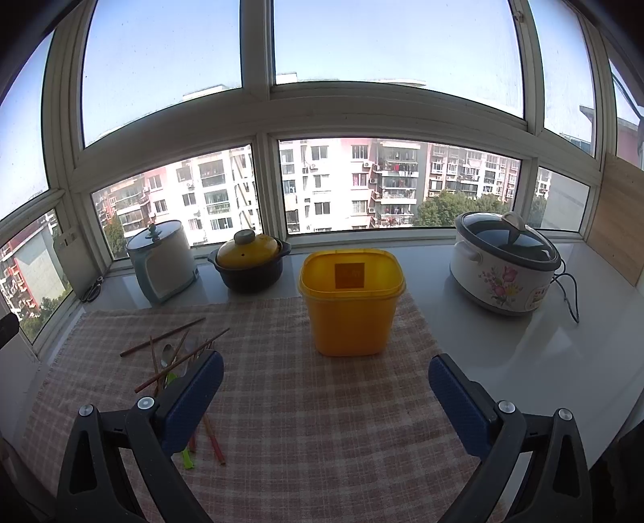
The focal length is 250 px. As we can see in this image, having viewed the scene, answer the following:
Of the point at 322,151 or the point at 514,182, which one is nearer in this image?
the point at 322,151

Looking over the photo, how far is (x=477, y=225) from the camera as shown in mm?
460

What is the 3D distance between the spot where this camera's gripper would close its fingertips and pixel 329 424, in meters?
0.229

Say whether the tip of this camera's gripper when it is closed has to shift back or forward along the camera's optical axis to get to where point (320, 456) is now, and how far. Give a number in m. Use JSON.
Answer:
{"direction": "forward", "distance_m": 0.127}

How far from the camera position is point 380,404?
31.5 centimetres

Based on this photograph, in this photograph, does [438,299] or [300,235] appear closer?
[438,299]

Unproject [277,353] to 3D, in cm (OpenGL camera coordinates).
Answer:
(-8.0, -12.5, -40.3)

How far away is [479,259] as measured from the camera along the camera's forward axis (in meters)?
0.407

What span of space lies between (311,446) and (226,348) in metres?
0.233

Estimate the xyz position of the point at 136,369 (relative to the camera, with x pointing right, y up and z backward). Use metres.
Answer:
(-0.364, -0.172, -0.356)

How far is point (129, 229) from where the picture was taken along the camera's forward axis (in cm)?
64.2

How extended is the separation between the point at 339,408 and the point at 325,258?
231mm

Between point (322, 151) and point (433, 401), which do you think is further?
point (322, 151)

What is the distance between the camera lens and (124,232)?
0.646m

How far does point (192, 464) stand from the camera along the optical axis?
0.231m

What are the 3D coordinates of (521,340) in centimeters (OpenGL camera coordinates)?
(39.6, -12.1, -37.3)

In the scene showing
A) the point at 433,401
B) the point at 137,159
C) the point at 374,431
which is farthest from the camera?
the point at 137,159

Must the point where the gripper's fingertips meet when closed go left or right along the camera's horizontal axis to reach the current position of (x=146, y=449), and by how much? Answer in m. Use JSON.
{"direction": "left", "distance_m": 0.049}

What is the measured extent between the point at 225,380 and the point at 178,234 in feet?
1.228

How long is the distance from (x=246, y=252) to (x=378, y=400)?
1.255 ft

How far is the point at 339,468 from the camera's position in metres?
0.239

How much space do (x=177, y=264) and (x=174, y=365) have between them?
0.280 meters

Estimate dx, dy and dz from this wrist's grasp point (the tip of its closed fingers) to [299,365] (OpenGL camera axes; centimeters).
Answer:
(-4.1, -10.1, -25.2)

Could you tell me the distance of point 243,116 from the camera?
1.532ft

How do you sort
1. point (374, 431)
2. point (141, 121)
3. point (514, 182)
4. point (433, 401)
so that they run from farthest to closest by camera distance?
1. point (514, 182)
2. point (141, 121)
3. point (433, 401)
4. point (374, 431)

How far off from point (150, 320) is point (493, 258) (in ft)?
2.415

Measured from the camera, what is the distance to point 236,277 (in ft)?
1.646
